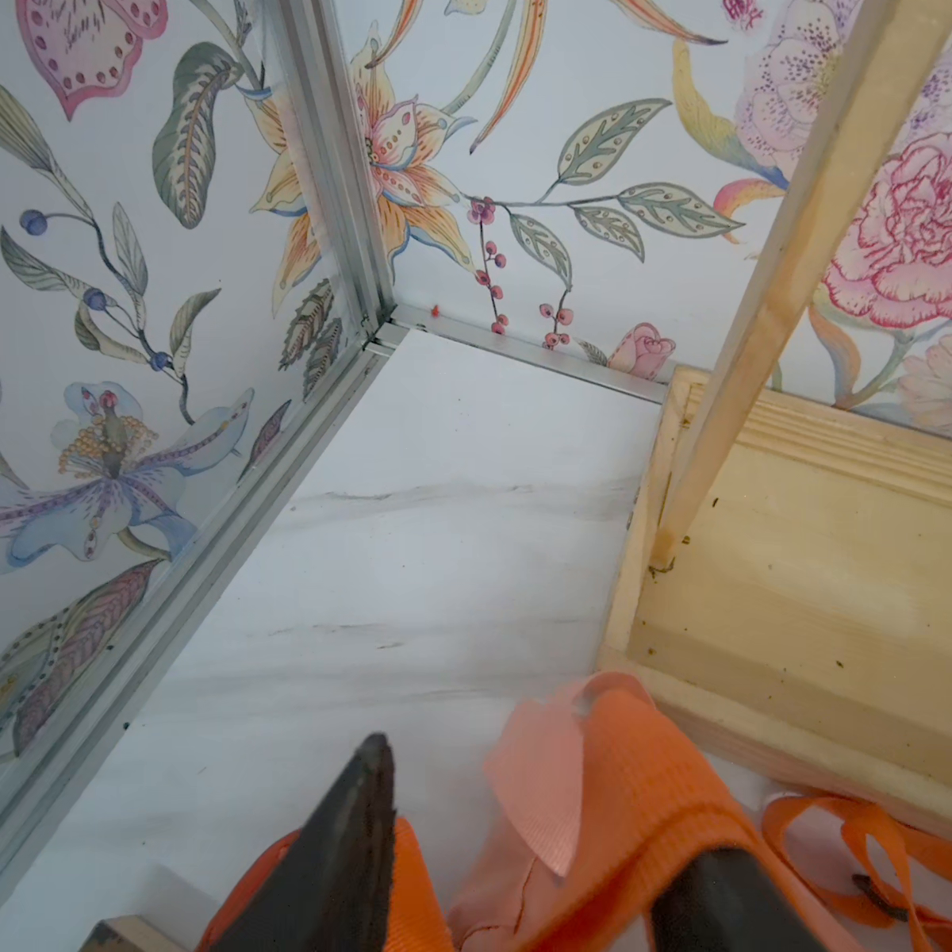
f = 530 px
### What's the lateral misalignment of the orange strap at pixel (x=640, y=789) relative to the jaws? In cm, please.
1.6 cm to the right

### camera to the orange strap at pixel (x=640, y=789) distance pls
In cm, please.
7.2 cm

